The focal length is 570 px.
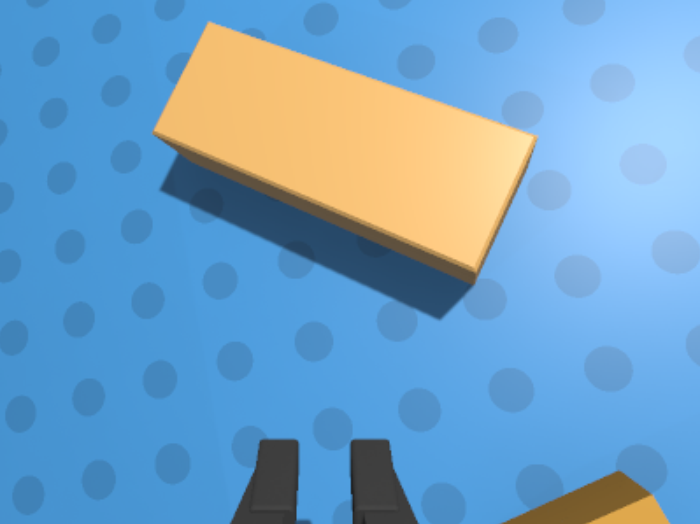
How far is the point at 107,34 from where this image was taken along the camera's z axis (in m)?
0.282

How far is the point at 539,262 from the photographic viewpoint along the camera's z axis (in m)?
0.224

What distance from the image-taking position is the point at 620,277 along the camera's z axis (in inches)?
8.57

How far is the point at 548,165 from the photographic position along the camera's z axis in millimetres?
229

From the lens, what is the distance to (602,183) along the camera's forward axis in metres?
0.224

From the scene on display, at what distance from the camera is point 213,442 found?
238mm

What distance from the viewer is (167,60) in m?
0.273

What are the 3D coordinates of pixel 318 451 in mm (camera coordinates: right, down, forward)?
(-13, 76, 229)

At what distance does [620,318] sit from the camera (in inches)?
8.48

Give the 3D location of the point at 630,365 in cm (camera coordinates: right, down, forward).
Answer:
(10.3, 3.8, 21.2)

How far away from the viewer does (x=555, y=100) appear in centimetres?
23.3
